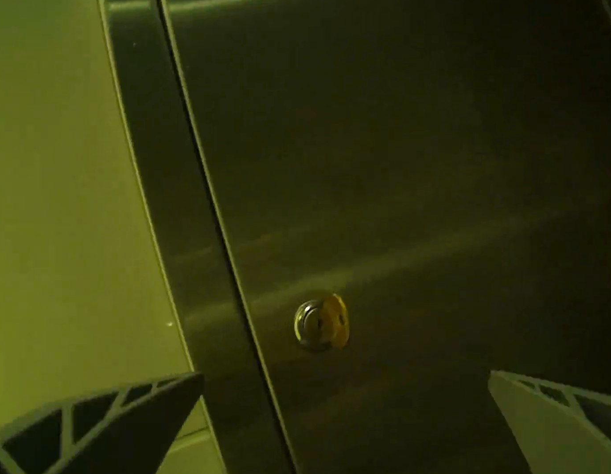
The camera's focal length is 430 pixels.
1. Please report the distance between the lens and point (570,304).
About 24.0 cm
2. how much farther is point (358,285) compared to point (77,460)
About 12.4 cm
3. depth from camera for point (231,60)
About 19.5 cm
